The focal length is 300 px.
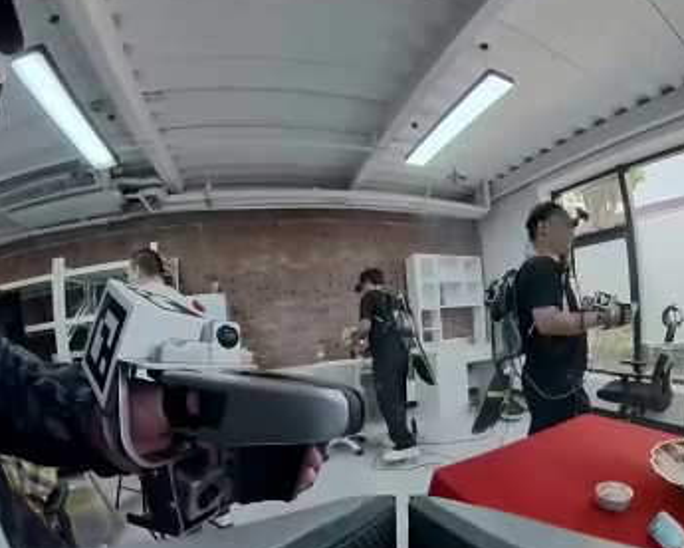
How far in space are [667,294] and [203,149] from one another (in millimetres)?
4695

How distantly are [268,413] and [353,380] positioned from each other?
247.6 centimetres

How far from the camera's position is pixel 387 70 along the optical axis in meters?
2.10

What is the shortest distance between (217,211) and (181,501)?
12.257 feet

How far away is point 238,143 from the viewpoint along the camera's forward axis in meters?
2.96

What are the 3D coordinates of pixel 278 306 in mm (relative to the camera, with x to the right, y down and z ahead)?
(-726, 357, 3460)

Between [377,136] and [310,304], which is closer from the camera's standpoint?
[377,136]

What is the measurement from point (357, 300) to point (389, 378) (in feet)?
5.12

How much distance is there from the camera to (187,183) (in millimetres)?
3556

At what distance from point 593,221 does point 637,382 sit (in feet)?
6.27

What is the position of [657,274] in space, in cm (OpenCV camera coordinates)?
(295.6, -19.0, 194.4)

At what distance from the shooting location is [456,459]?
193.0 cm

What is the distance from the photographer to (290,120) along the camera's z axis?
8.817 ft

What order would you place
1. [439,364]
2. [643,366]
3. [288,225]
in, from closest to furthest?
[643,366] → [439,364] → [288,225]

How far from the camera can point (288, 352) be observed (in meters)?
3.38

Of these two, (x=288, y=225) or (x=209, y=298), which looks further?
(x=288, y=225)

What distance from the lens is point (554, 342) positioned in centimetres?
102.8

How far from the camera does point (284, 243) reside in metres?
3.62

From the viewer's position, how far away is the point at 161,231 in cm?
335.4

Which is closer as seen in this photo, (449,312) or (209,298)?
(209,298)

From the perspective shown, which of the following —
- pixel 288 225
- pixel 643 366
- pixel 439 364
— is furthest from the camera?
pixel 288 225

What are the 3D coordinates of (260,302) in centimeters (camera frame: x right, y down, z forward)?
(-91.9, 30.3, 342.5)

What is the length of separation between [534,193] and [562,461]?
369.5 centimetres
